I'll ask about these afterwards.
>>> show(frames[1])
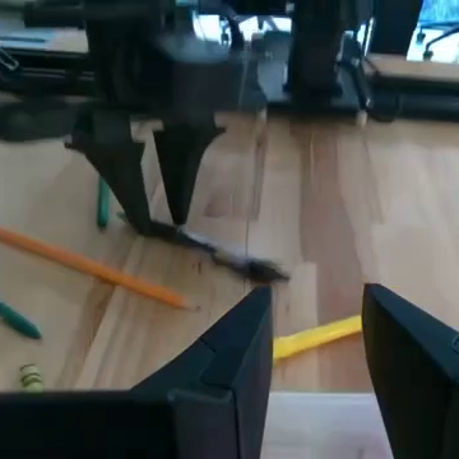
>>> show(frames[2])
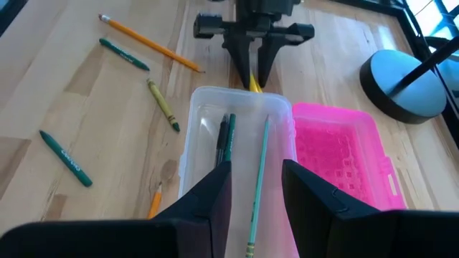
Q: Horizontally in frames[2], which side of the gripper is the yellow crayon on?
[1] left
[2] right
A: [1]
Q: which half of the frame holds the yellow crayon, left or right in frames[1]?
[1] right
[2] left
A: [1]
